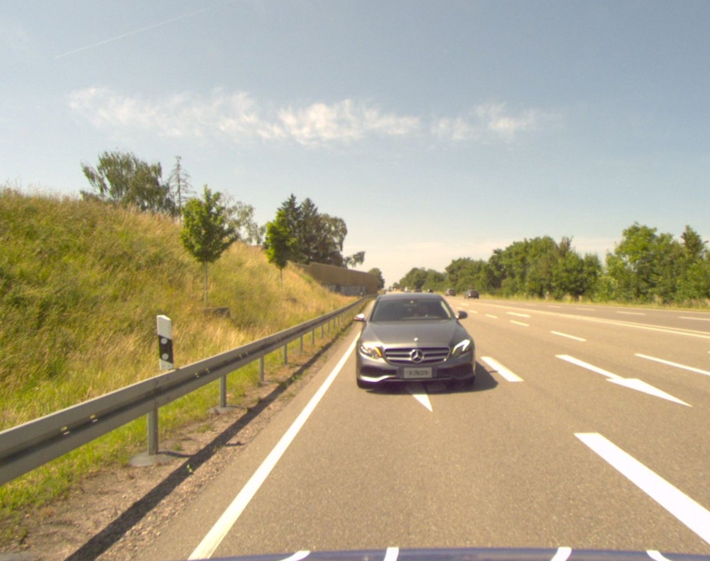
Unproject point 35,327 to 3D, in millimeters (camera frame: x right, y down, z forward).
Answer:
(-8509, 1309, 14413)

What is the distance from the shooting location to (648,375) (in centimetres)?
891

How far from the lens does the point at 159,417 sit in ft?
16.3

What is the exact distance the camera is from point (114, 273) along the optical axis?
63.3 feet

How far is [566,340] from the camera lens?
14925 millimetres

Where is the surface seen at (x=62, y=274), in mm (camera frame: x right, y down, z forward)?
(-9337, -140, 17276)

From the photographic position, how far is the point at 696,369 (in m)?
9.25

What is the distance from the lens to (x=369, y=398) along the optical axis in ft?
25.4

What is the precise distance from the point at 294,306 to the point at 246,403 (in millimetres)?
21207

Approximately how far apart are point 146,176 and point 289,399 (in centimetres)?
5756

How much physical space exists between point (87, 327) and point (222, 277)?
987cm

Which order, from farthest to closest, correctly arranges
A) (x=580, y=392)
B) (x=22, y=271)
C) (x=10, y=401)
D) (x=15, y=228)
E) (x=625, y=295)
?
(x=625, y=295), (x=15, y=228), (x=22, y=271), (x=10, y=401), (x=580, y=392)

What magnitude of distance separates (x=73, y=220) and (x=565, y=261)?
50.3 m

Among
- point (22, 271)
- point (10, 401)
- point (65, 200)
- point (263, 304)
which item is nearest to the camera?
point (10, 401)

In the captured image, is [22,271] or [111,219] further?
[111,219]

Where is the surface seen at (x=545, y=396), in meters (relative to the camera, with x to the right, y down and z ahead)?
(2.96, 1.78, 7.53)

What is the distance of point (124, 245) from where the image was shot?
21.1m

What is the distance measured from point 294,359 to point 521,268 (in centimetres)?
6468

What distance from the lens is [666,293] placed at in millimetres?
36560

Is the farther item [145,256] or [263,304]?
[263,304]

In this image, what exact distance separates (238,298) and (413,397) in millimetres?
18184

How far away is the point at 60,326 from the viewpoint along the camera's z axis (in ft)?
50.4

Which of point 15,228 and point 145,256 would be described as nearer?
point 15,228
